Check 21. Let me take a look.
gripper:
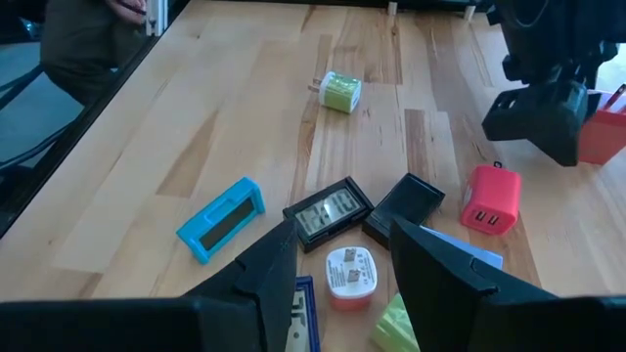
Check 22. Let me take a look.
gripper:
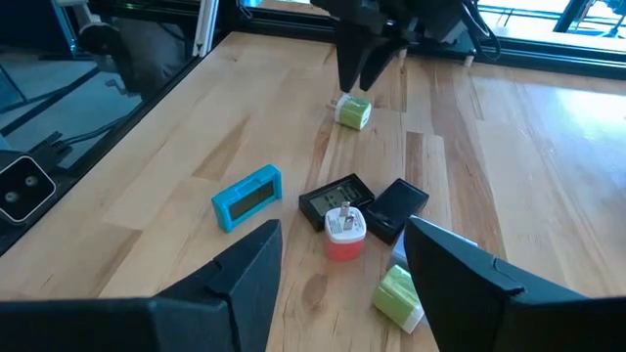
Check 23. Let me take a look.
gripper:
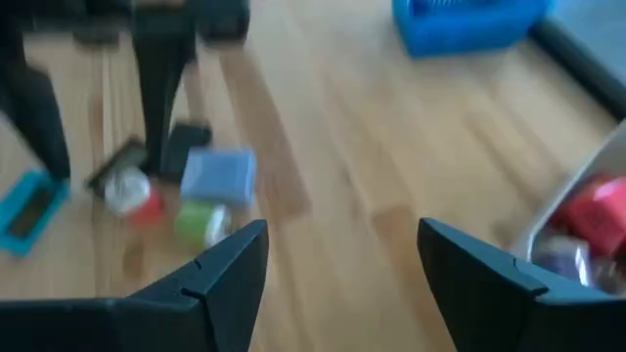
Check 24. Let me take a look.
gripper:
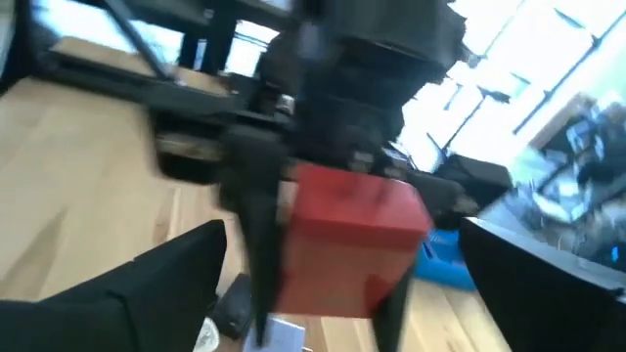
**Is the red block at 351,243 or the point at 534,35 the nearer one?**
The red block at 351,243.

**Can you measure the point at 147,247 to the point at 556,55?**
Approximately 4199 mm.

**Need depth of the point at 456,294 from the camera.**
Approximately 499 mm.

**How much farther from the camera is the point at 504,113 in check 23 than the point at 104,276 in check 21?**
101 mm.

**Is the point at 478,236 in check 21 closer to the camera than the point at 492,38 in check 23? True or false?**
True.

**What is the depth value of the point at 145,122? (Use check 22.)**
Approximately 379 mm.

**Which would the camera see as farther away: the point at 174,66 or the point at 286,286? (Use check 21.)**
The point at 174,66.

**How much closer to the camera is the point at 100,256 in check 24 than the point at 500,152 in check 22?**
50 mm.

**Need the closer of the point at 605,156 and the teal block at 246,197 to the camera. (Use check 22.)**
The teal block at 246,197.

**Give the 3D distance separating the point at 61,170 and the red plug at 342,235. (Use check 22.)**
Approximately 279 mm.

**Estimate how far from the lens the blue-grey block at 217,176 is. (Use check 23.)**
Approximately 266 mm.

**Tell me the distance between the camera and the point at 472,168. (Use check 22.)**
Approximately 346 mm.

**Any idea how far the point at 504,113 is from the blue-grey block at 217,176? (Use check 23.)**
Approximately 293 mm.

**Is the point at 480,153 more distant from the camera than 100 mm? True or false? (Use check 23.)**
True.

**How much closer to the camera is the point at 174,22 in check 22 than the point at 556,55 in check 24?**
2705 mm.

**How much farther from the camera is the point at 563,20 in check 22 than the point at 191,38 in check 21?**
1736 mm.

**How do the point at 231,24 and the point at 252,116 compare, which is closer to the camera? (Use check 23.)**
The point at 231,24.

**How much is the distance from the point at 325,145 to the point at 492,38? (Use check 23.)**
Approximately 232 mm.

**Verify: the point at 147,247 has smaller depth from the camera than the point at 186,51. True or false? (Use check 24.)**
True.

